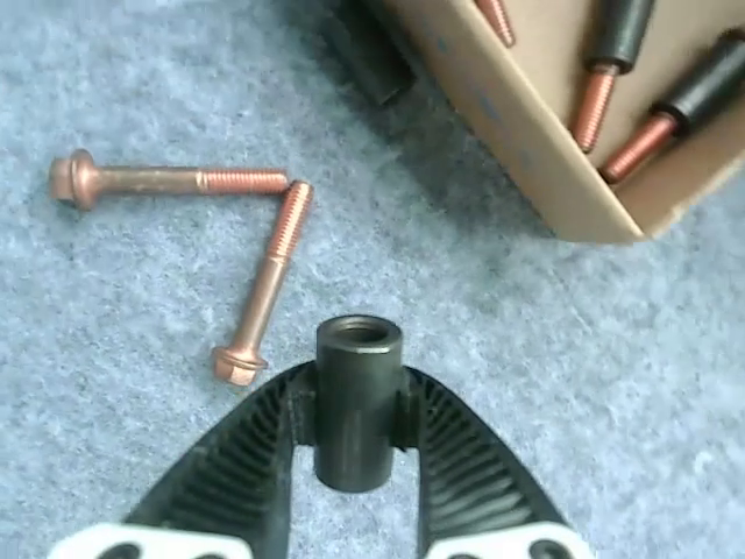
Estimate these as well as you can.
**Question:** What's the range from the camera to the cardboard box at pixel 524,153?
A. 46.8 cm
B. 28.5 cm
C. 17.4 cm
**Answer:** C. 17.4 cm

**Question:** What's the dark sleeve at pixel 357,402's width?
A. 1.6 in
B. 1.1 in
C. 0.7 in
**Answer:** C. 0.7 in

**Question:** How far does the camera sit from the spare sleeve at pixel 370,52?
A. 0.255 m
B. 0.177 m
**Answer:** B. 0.177 m

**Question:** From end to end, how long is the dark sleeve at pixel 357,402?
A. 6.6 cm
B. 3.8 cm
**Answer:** B. 3.8 cm

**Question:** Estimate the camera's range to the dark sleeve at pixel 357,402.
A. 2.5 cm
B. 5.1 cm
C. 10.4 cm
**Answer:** C. 10.4 cm

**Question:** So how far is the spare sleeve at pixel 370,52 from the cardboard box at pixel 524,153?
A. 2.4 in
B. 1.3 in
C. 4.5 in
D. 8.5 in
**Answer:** A. 2.4 in

